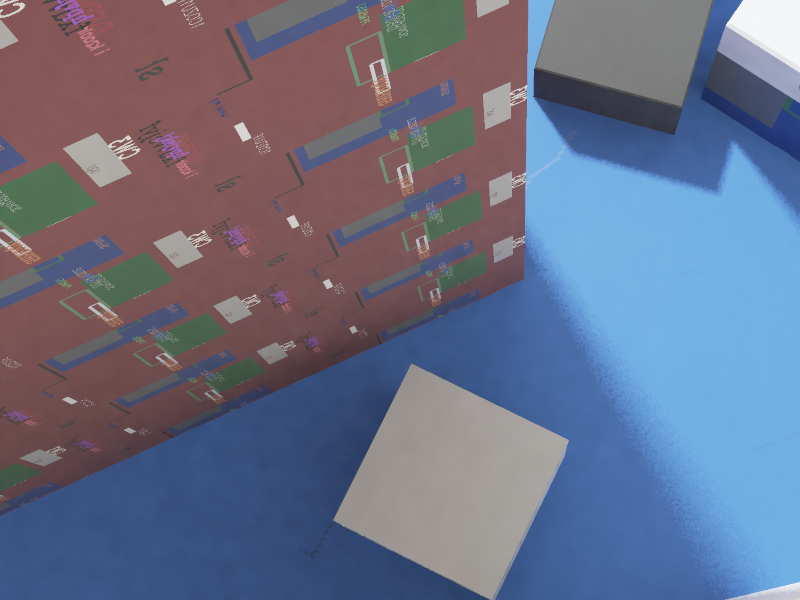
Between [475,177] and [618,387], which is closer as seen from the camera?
[475,177]

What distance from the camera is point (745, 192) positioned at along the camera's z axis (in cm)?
42.2

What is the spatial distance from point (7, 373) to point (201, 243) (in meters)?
0.047

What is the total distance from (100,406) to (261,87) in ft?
0.482

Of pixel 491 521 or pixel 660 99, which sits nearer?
pixel 491 521

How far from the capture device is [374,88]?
0.789ft

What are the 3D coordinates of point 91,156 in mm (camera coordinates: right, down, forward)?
(-37, -17, 218)

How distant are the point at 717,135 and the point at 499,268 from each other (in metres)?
0.069

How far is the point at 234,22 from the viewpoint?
198mm

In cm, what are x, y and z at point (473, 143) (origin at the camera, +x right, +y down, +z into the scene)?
(1.2, -2.5, 28.8)

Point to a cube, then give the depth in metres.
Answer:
(452, 482), 0.378 metres

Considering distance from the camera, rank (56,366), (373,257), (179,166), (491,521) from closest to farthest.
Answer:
(179,166) < (56,366) < (373,257) < (491,521)

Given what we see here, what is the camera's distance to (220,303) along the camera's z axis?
0.316 meters

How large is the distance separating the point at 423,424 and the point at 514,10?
0.159 meters

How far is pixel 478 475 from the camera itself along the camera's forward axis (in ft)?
1.239

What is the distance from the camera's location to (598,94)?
1.352 ft

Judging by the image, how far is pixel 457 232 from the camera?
344mm

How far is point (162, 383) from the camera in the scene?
35.8 centimetres
